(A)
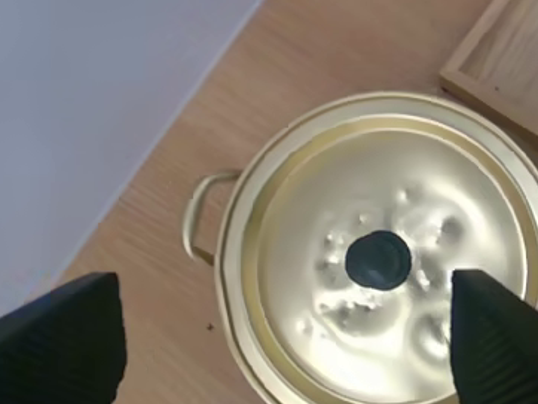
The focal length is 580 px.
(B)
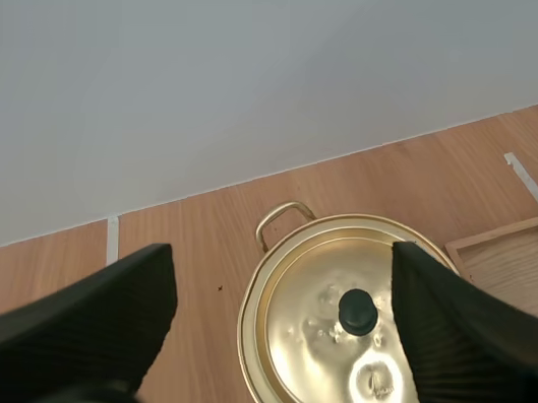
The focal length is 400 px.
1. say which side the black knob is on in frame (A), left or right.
Right
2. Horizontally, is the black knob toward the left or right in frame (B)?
Right
